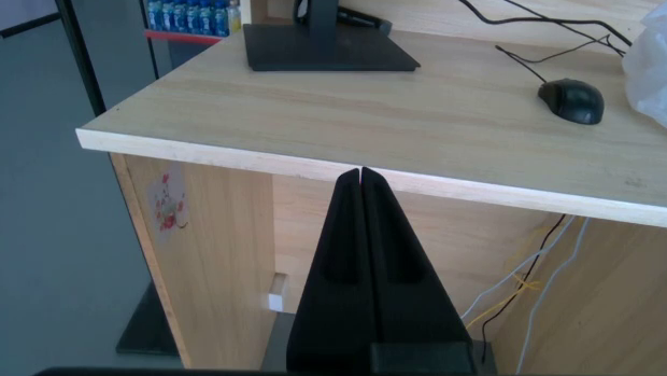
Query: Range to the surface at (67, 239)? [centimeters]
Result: 133.3 cm.
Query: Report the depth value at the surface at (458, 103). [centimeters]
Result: 38.9 cm.
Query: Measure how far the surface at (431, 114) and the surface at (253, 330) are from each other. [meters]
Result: 0.717 m.
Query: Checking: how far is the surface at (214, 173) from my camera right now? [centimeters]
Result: 48.8 cm.
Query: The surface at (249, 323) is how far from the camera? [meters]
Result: 0.794 m.
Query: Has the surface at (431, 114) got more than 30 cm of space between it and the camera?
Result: Yes.
